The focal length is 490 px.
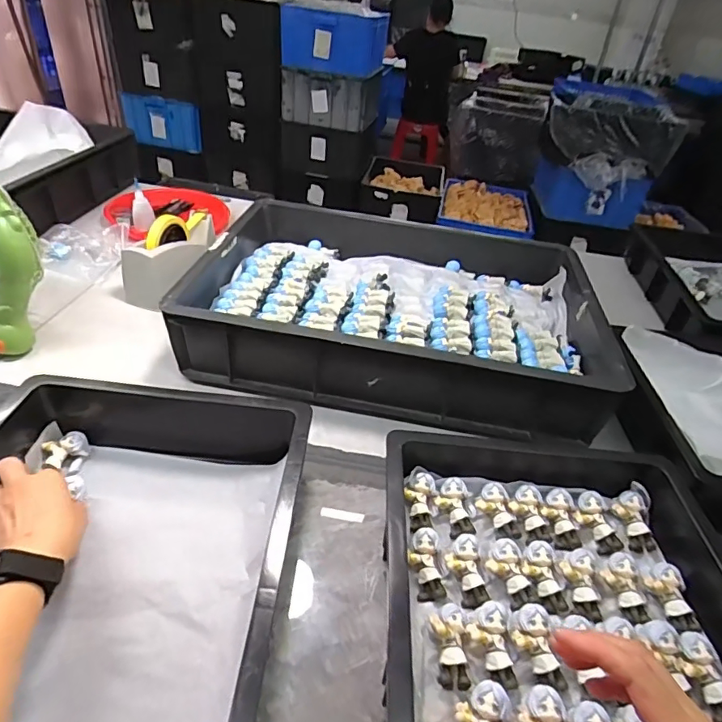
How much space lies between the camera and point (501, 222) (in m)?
1.699

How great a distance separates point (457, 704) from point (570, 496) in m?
0.224

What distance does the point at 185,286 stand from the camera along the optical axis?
640 millimetres

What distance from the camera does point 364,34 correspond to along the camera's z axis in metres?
1.709

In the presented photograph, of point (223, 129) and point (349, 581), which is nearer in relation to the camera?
point (349, 581)

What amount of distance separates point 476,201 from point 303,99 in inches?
29.95

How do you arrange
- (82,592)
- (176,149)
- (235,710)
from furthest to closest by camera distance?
(176,149), (82,592), (235,710)

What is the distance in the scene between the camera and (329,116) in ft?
6.070

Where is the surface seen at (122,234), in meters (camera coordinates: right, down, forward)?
(-0.429, -0.228, 0.881)

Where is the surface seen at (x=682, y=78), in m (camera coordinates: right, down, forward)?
(1.302, -1.145, 1.979)

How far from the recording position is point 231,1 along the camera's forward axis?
5.803 ft

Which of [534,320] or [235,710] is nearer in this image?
[235,710]

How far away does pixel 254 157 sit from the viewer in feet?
6.693

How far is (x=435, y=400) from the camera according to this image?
63.0cm

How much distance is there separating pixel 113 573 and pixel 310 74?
1.853m

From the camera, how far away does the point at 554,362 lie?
62.0cm

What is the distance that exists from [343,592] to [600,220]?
137.5 cm

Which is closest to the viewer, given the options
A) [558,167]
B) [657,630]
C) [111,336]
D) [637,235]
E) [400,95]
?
[657,630]

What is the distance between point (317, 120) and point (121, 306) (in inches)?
55.06

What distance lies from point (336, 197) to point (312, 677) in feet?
5.916

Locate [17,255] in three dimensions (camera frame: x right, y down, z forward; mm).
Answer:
(-419, -129, 597)

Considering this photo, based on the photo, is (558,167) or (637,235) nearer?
(637,235)

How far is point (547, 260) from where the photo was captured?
785 millimetres
